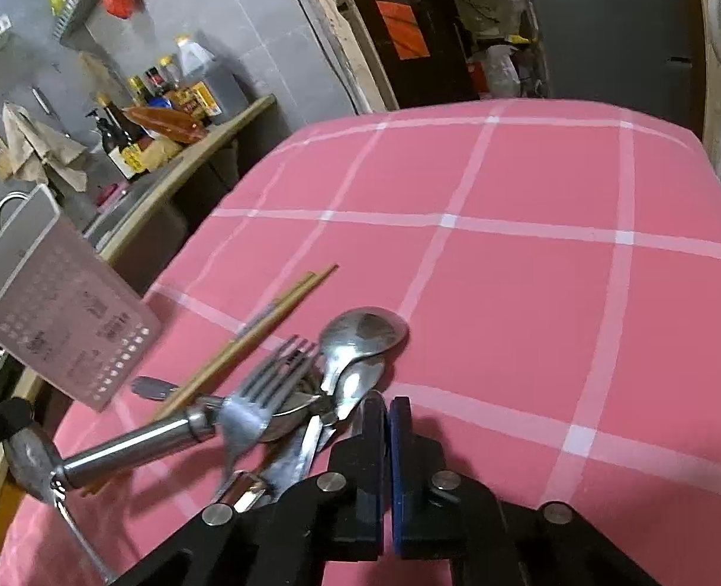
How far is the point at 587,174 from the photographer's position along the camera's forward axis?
174 millimetres

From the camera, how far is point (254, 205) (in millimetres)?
340

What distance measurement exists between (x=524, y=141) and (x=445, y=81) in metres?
1.278

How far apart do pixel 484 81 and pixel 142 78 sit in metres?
1.267

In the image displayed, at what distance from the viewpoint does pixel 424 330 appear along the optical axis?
0.547 feet

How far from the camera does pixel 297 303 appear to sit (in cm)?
22.0

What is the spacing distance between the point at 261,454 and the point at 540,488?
119mm

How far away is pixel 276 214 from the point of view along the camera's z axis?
1.008 ft

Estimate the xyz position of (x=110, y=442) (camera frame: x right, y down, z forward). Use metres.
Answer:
(-0.127, 0.072, 0.139)

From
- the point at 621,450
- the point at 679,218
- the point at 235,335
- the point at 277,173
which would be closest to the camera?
the point at 621,450

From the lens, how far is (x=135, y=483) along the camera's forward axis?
0.564ft

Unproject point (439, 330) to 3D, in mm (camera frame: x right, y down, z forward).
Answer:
(36, 17, 162)

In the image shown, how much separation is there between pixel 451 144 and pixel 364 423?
0.704 feet

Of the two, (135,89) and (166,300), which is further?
(135,89)

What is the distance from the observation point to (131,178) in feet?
2.787

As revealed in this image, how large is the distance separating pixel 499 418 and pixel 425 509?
2.37 inches

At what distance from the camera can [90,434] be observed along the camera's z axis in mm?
226

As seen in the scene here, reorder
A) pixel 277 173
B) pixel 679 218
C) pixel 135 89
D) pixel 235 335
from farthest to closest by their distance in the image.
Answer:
pixel 135 89 → pixel 277 173 → pixel 235 335 → pixel 679 218

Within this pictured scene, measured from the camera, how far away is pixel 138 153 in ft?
2.502

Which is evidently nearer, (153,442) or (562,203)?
(153,442)

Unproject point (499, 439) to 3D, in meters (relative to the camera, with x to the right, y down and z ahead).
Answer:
(0.048, 0.050, 0.112)

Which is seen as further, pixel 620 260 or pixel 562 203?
pixel 562 203

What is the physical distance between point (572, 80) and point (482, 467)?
104.9 cm
